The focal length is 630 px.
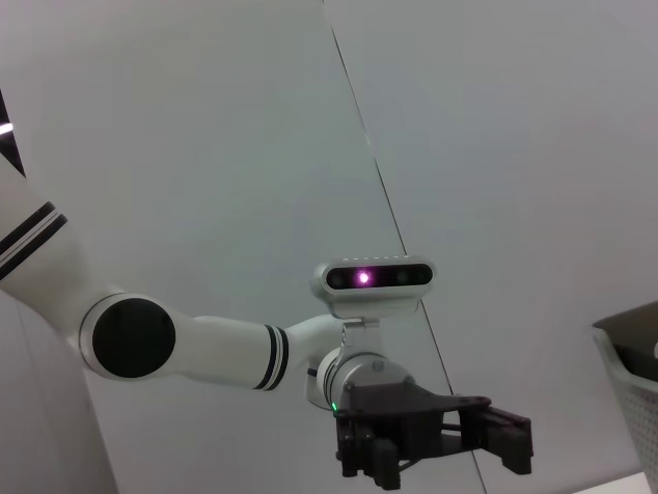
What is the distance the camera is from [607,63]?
2.308 feet

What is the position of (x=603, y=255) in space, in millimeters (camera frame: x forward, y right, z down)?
(688, 300, 10)

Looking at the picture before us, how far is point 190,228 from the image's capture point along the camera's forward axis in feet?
2.209

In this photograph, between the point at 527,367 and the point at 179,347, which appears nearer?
the point at 179,347

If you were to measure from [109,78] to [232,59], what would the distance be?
0.437ft

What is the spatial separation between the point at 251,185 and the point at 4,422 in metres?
0.504

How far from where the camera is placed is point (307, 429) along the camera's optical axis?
0.669m

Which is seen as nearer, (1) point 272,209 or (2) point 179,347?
(2) point 179,347

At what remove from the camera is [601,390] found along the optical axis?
67.8cm

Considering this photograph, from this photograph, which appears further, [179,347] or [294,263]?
[294,263]

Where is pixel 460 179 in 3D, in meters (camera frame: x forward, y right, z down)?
(0.686, 0.144, -0.074)

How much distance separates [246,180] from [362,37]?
0.204 m

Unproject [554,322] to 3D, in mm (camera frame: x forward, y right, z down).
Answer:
(680, 244, 81)

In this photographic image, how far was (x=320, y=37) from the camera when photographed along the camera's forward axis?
69.6 centimetres

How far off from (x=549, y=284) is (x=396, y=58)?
299mm

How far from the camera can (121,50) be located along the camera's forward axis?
68.9 centimetres

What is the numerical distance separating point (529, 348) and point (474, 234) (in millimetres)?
136

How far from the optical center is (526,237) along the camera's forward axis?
0.684 m

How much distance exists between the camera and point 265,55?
692 mm

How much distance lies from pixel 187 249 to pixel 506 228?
1.133 ft

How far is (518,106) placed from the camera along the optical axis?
2.282ft
